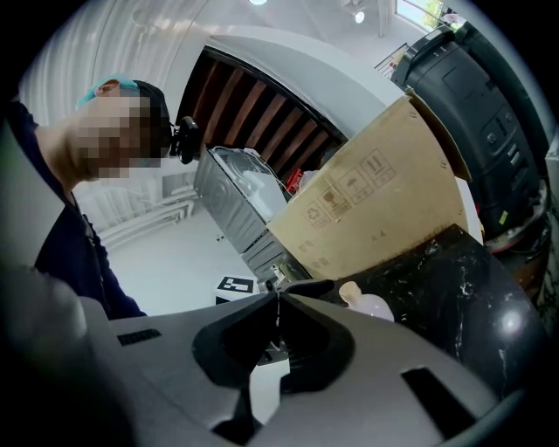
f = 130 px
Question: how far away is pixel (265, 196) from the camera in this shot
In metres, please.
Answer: 0.885 m

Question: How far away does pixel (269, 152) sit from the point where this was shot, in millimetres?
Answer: 1739 mm

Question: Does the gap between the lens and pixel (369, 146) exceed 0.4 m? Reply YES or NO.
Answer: NO

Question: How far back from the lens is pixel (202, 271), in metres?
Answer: 2.013 m

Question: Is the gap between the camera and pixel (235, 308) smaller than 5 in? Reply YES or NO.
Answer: YES

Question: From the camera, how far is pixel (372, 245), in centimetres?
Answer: 29.6 cm

